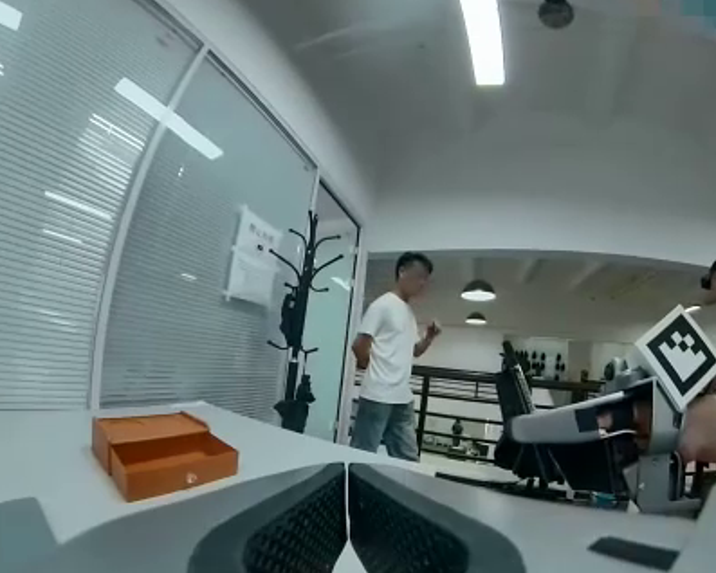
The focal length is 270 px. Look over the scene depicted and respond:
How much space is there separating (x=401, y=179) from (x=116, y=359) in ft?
10.083

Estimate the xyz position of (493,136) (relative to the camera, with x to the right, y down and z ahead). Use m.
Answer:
(1.464, -1.685, 2.722)

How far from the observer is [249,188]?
141.0cm

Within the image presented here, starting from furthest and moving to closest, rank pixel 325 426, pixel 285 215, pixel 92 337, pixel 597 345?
pixel 597 345, pixel 325 426, pixel 285 215, pixel 92 337

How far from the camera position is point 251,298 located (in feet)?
4.562

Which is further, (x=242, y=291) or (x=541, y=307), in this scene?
(x=541, y=307)

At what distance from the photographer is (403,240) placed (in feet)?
9.430

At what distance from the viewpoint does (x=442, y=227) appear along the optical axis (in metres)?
2.731

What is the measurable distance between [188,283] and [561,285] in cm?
461.1

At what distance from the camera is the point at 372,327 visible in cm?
157.4

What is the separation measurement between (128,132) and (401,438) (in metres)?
2.092

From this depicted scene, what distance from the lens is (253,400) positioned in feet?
4.441

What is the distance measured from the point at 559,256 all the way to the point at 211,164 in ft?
9.241

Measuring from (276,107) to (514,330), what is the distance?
161.44 inches

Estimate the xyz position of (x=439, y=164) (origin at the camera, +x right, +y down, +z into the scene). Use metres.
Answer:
(0.893, -1.368, 2.927)

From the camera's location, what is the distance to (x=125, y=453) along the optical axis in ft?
1.213

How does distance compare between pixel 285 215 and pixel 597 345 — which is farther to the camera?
pixel 597 345

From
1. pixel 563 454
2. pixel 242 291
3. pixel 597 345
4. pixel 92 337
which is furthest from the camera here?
pixel 597 345

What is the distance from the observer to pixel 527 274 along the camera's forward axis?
12.808 feet

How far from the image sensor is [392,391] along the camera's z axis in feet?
4.991

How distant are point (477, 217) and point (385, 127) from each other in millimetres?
1456

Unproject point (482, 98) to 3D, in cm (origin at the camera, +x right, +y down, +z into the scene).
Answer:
(121.9, -190.3, 239.1)

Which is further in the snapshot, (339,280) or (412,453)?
(339,280)
